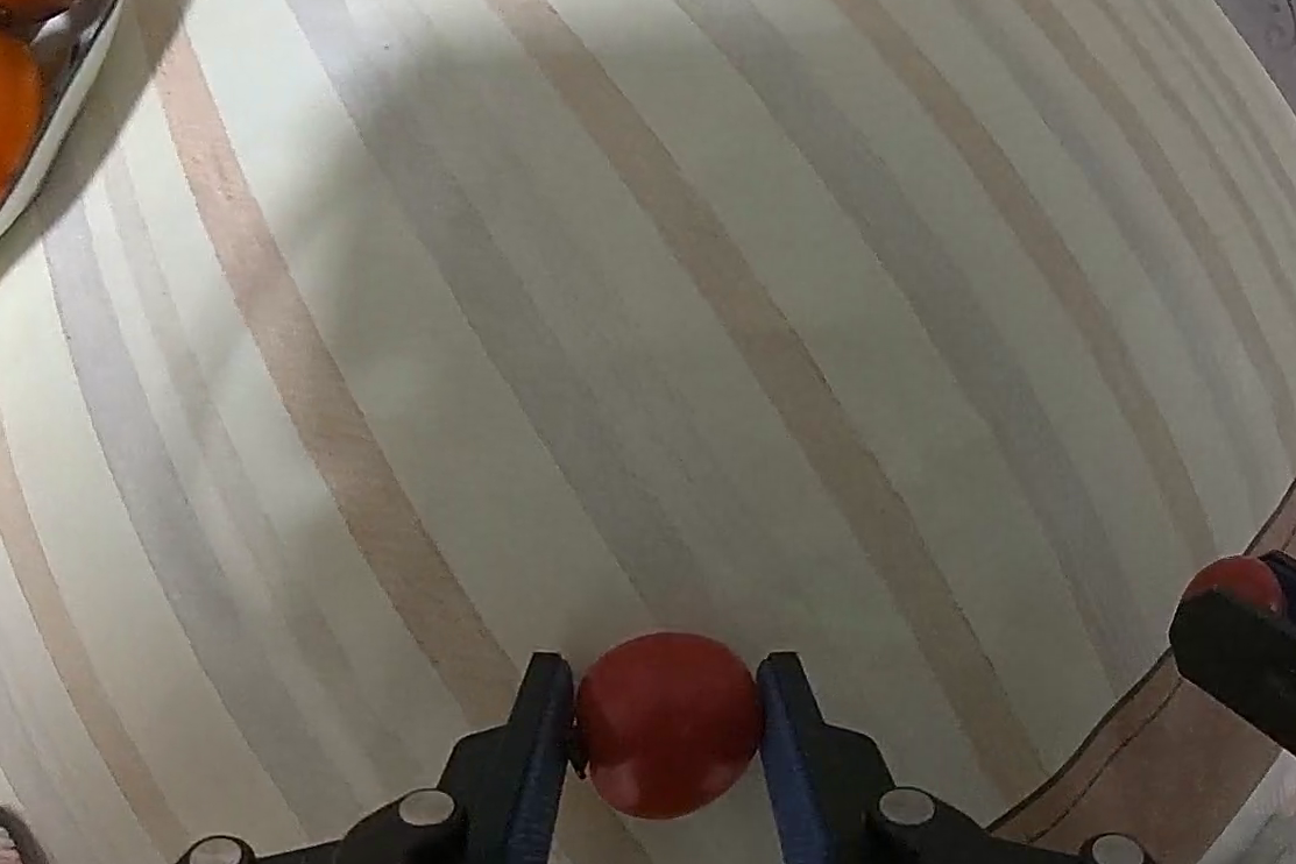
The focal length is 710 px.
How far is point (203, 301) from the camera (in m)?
0.120
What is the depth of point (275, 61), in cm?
12.5
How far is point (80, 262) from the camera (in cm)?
11.6
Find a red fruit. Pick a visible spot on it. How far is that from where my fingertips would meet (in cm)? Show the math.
Where the fingertips would meet: pixel (656, 670), depth ≈ 13.1 cm
Red fruit: pixel (670, 721), depth ≈ 10.7 cm
Forward = object depth − fingertip depth = 10.7 − 13.1 = -2.4 cm
Right of the fingertips ≈ 0.2 cm
Down from the fingertips ≈ 0.2 cm
Straight-line distance = √(forward² + right² + down²) = √((-2.4)² + 0.2² + 0.2²) = 2.4 cm
